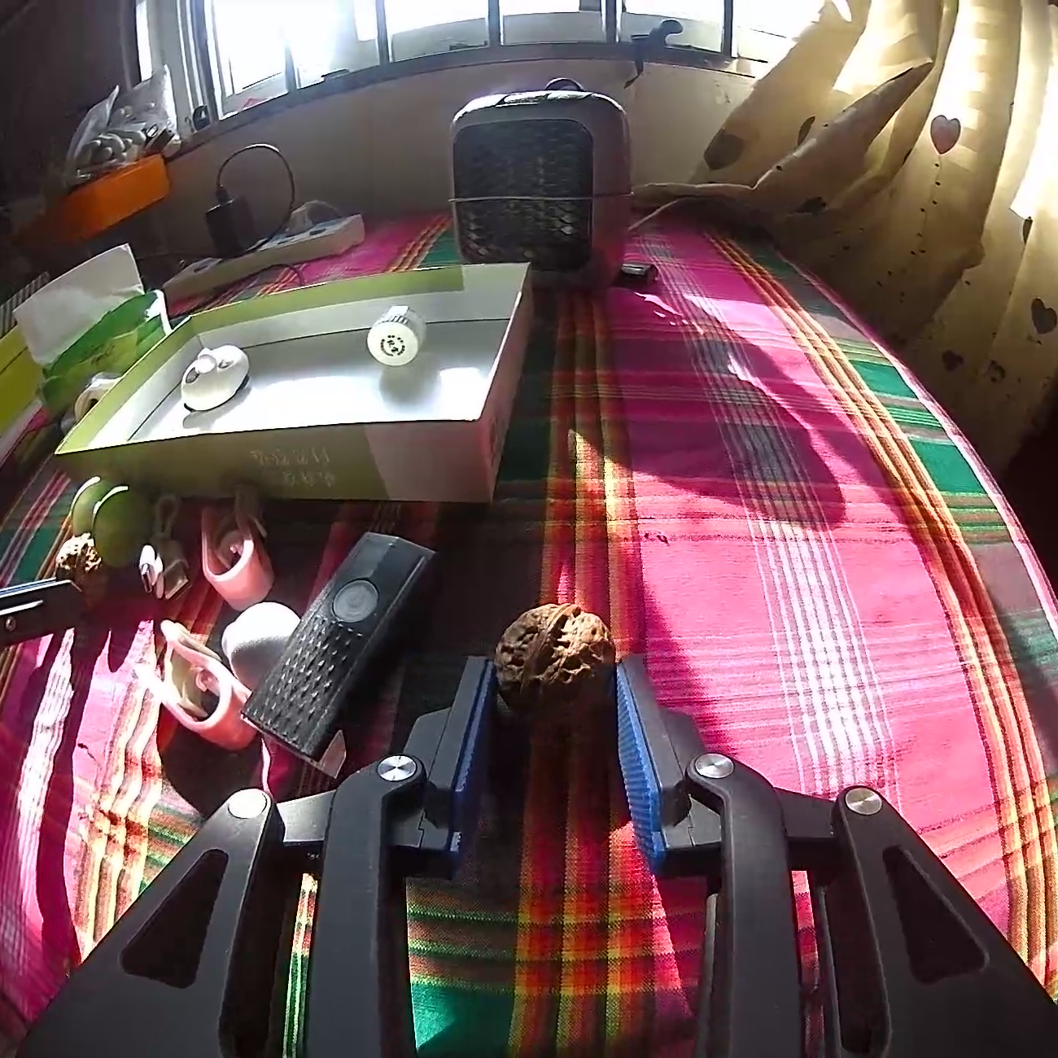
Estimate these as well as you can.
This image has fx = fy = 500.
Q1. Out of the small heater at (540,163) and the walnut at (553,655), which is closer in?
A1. the walnut

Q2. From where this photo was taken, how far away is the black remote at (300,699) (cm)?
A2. ~10.3 centimeters

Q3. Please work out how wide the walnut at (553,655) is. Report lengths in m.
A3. ~0.028 meters

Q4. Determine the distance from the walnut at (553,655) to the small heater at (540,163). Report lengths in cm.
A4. ~26.5 centimeters

